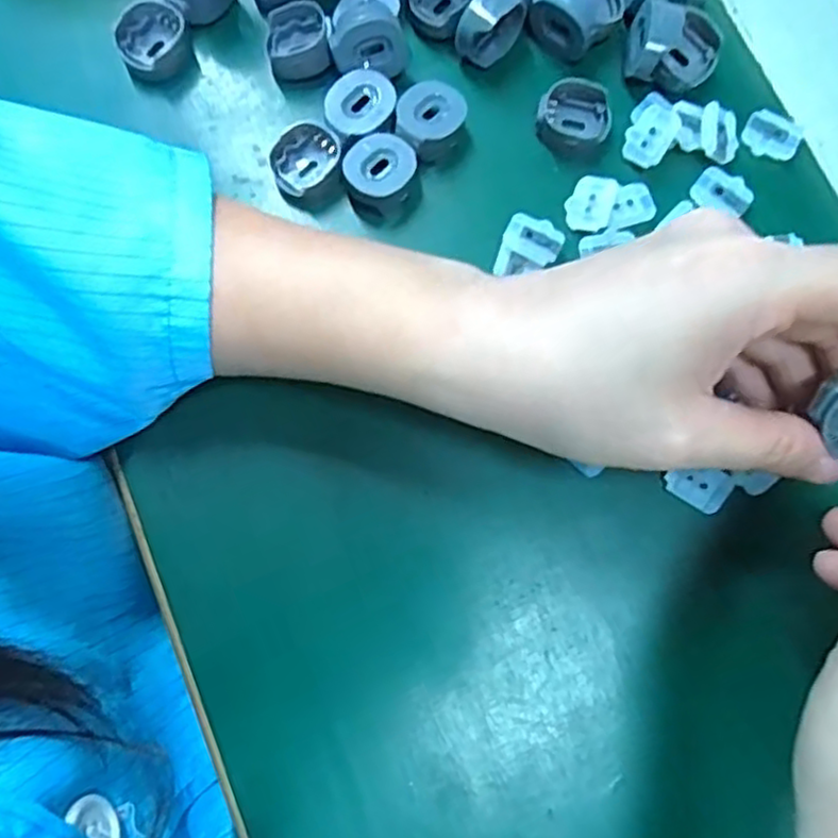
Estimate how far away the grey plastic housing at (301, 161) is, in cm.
28.1
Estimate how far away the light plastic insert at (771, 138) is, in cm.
28.8
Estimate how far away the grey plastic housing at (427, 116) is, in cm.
28.5
